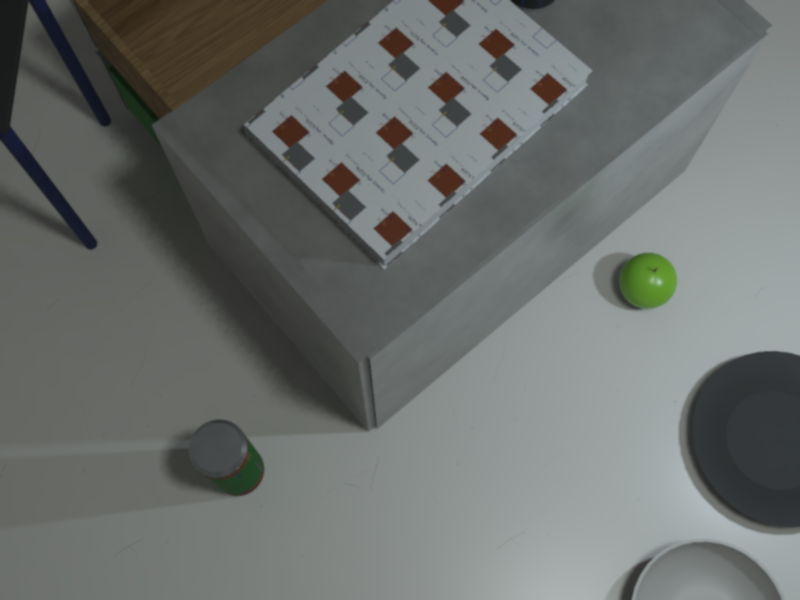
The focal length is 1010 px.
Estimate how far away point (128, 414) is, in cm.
105.8
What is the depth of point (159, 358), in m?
1.077
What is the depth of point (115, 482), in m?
1.035
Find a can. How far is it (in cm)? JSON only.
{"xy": [226, 457], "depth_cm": 90.9}
